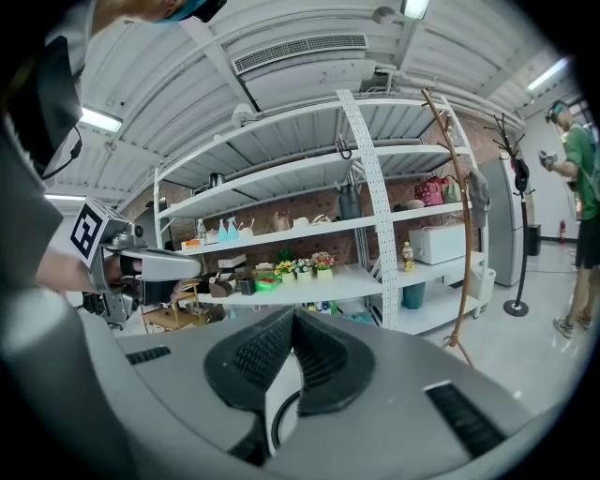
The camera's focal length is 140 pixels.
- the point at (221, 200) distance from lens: 46.1 inches.
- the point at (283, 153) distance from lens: 53.3 inches.
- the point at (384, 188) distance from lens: 29.5 inches.
